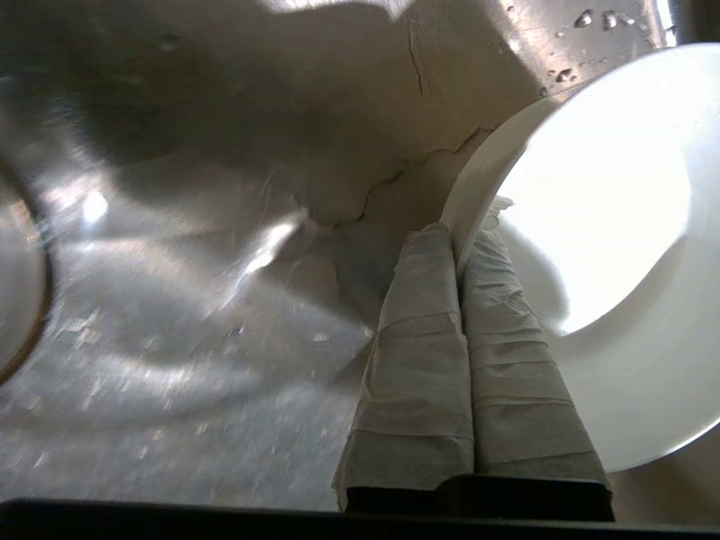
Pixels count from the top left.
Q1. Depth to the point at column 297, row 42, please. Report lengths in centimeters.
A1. 14.6 cm

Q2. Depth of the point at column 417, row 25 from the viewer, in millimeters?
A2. 156 mm

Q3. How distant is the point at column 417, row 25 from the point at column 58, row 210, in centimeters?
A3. 12.2 cm

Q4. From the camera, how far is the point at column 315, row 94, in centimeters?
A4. 15.5 cm

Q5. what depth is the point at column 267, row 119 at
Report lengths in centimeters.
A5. 15.4 cm

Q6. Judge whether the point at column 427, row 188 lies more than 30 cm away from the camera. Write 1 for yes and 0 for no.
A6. 0

